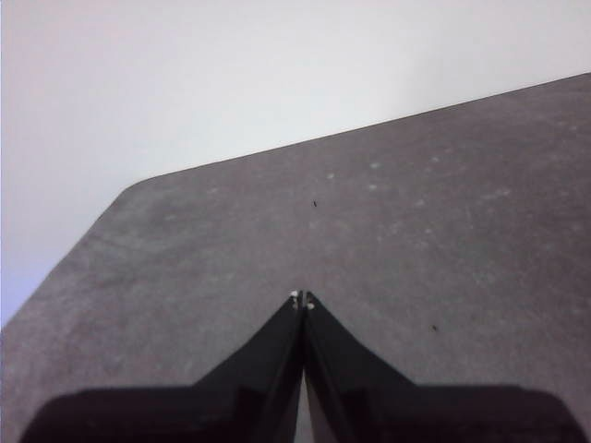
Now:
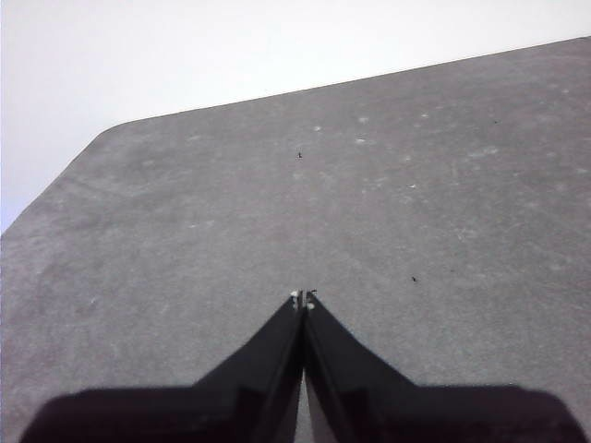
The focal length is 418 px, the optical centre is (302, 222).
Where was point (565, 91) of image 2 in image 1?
[573, 129]
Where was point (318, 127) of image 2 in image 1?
[331, 175]
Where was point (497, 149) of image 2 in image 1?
[509, 191]
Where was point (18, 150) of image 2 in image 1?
[46, 210]
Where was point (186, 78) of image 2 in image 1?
[204, 135]
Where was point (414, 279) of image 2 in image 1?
[434, 328]
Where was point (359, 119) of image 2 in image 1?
[371, 165]
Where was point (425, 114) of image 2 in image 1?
[435, 158]
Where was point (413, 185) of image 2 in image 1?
[428, 230]
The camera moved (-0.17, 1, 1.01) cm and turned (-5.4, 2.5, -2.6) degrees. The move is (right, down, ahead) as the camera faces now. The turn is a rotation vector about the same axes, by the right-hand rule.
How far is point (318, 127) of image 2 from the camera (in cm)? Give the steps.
In image 1: (331, 175)
Lens distortion: small
With the camera's turn undone = (331, 175) rotated by (5.4, -2.5, 2.6) degrees = (316, 136)
Disparity in y = 136 − 127 = 9 px, too small to triangulate
Depth ≈ 58.6 cm
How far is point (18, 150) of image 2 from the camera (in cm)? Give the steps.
In image 1: (46, 210)
Lens distortion: small
With the camera's turn undone = (46, 210) rotated by (5.4, -2.5, 2.6) degrees = (20, 157)
Disparity in y = 157 − 150 = 7 px, too small to triangulate
Depth ≈ 76.1 cm
